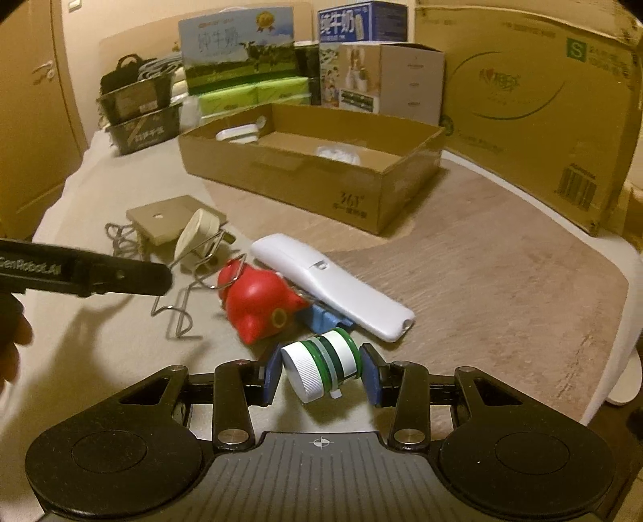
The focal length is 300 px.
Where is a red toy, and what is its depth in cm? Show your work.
Location: (260, 303)
Edges: (233, 283), (283, 328)
Span in the image = √((283 − 233)² + (328 − 283)²) = 67 px
Real span ≈ 4.3 cm
Depth = focal length × real span ÷ span in the image = 300 × 4.3 ÷ 67 = 19.3 cm
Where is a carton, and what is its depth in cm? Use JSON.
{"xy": [291, 167], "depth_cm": 28.8}
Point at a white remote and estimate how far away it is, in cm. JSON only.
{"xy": [300, 263], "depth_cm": 22.9}
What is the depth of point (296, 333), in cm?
20.5
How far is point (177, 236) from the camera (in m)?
0.264
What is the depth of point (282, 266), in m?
0.234
